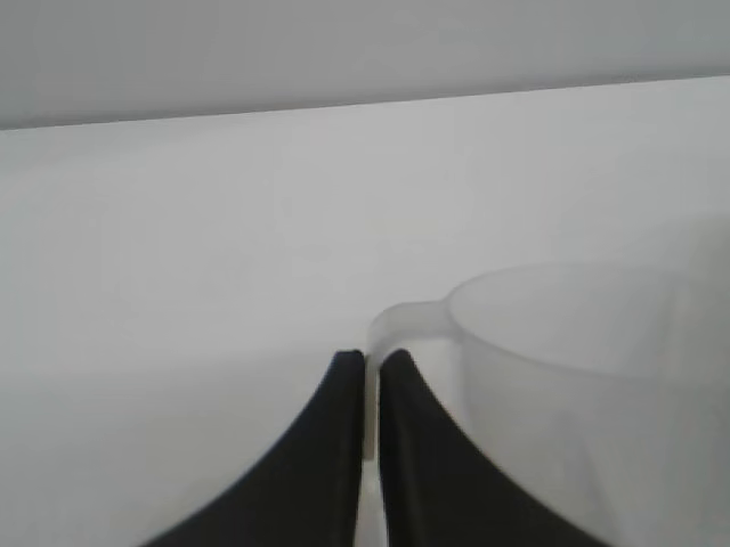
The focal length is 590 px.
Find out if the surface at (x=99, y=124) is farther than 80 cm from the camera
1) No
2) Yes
1) No

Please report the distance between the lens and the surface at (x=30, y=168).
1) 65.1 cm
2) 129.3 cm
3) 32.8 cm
3) 32.8 cm

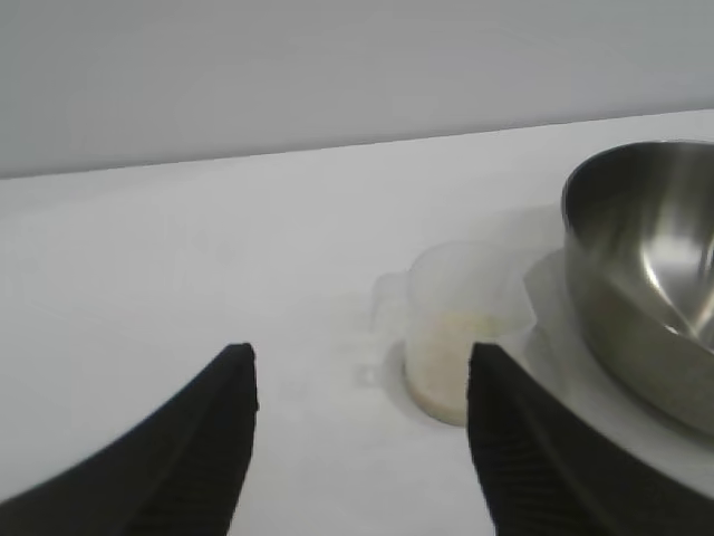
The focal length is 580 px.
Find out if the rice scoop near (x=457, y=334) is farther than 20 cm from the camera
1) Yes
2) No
1) Yes

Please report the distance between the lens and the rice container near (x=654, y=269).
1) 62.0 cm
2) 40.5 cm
2) 40.5 cm

